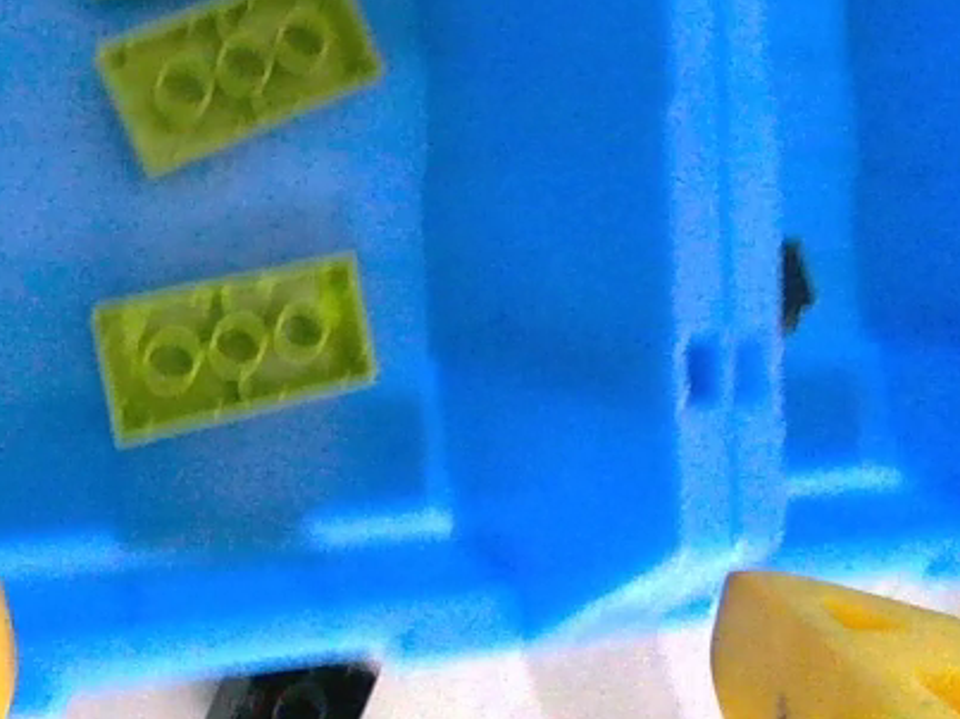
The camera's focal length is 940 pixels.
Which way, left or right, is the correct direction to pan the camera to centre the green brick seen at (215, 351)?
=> left
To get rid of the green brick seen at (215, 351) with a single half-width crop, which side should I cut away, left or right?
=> left
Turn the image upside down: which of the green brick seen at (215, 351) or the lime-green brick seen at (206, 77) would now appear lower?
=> the lime-green brick
